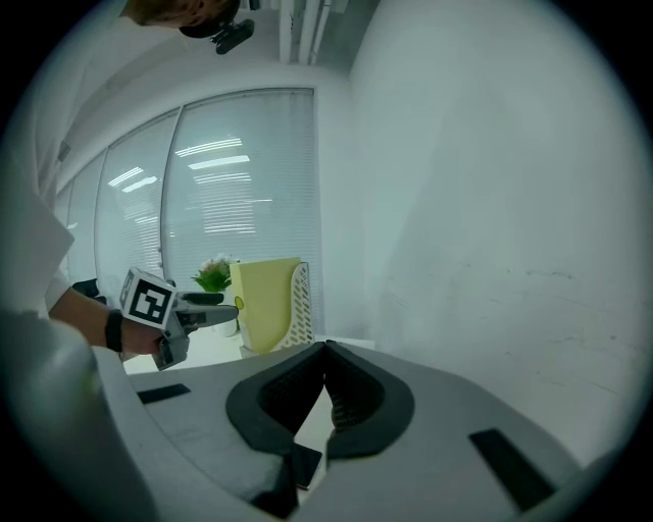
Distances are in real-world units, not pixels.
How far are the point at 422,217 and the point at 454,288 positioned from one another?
26.1 centimetres

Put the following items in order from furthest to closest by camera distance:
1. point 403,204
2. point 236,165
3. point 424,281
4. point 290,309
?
1. point 236,165
2. point 403,204
3. point 424,281
4. point 290,309

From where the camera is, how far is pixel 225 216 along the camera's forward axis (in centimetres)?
86.1

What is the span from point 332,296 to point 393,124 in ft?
3.28

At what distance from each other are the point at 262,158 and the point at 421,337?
1.31m

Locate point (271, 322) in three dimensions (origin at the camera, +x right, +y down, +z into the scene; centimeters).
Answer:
(-13.6, 15.2, 35.2)

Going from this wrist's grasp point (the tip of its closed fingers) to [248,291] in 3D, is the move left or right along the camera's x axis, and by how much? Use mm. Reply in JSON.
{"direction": "left", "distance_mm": 162}

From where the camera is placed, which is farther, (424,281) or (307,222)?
(307,222)

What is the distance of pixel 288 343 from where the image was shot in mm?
386

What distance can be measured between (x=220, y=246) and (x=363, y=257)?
36.59 inches

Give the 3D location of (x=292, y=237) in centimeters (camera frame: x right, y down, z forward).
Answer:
(-21.9, -15.0, 94.3)

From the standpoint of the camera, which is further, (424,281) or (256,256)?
(256,256)

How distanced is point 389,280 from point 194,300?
0.74m

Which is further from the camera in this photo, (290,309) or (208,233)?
(208,233)

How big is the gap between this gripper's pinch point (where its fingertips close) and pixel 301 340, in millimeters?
400

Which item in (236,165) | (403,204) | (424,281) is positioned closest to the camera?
(424,281)

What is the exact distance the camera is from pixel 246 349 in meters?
0.31

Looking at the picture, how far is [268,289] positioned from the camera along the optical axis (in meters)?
0.36

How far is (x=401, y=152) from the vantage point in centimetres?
54.1

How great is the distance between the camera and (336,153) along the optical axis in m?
0.93

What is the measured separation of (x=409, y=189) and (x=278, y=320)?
2.134ft

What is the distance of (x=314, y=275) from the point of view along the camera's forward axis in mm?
979

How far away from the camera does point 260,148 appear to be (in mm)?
865

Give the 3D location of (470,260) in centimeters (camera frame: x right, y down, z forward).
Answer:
(37.8, -0.1, 31.9)

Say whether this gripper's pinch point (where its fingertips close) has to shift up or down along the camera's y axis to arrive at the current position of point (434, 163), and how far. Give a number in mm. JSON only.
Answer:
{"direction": "up", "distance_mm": 375}

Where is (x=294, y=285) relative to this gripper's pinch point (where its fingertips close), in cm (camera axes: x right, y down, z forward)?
(-8.9, 2.0, 33.4)

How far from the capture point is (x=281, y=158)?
89.6 centimetres
